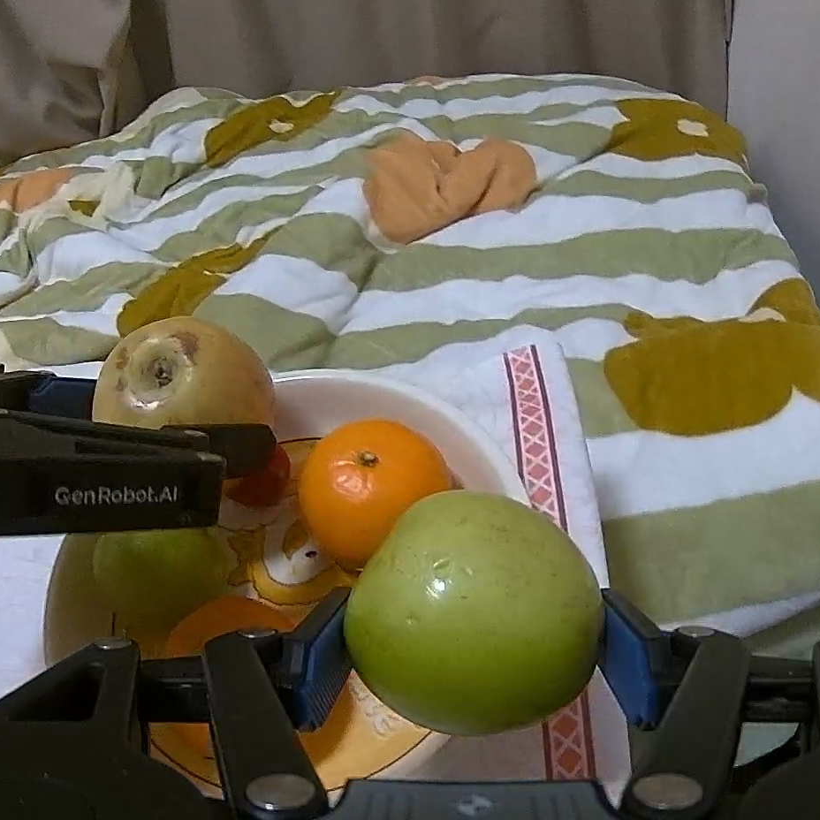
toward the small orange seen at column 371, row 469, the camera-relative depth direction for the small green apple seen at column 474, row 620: farther
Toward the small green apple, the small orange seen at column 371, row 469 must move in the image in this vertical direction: down.
